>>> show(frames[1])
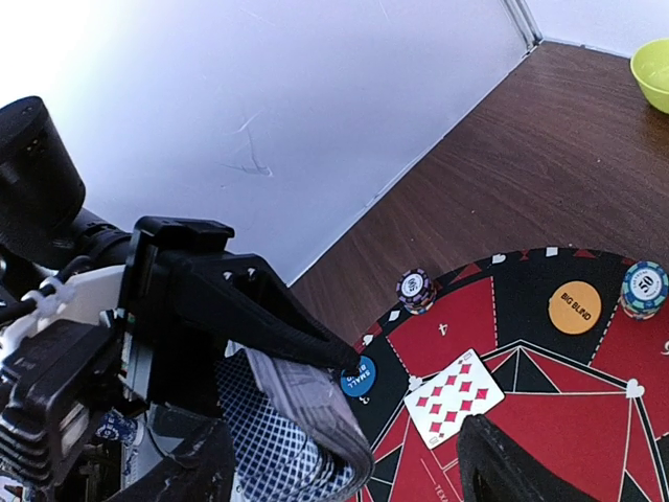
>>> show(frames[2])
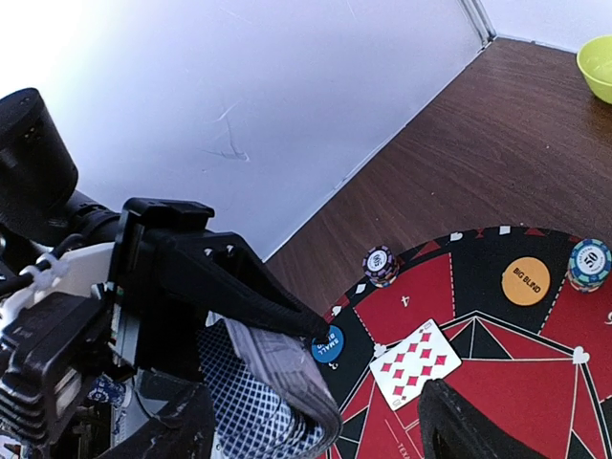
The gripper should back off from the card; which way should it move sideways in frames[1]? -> left
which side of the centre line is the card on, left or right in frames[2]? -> right
